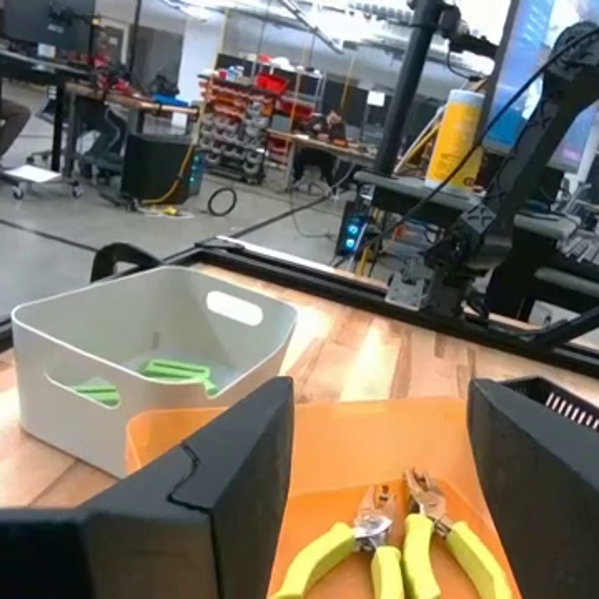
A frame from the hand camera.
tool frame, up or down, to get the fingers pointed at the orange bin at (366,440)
down
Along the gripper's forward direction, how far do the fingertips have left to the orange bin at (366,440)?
around 23.7 centimeters
